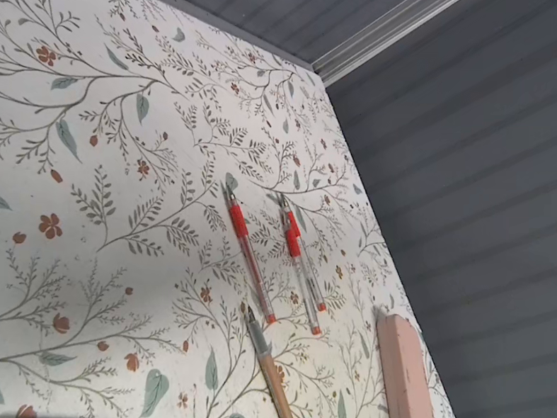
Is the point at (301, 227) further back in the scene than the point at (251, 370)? yes
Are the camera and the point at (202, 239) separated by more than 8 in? yes
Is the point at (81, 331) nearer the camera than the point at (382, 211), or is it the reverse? Should be the point at (81, 331).
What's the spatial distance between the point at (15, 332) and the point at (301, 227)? Around 14.8 in, point to point.
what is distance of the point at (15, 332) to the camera Estimated at 10.2 in.
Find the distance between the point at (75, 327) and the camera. Roughly 11.5 in.
